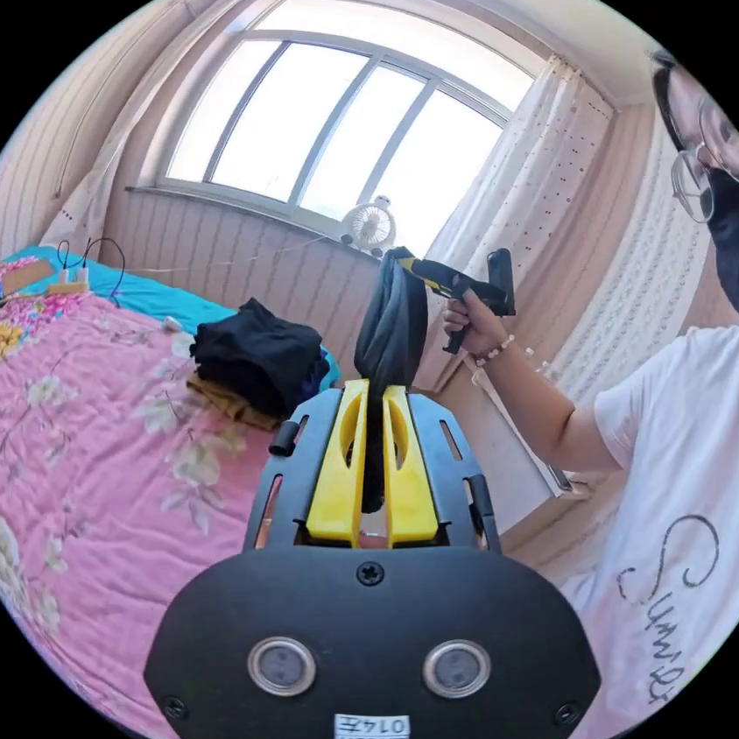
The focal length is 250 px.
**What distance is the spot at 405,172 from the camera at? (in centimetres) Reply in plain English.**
Depth: 116.0 centimetres.

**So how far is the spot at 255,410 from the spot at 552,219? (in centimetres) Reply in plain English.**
The distance is about 167.9 centimetres.

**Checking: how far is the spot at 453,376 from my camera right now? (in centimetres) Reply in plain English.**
150.3 centimetres from the camera.

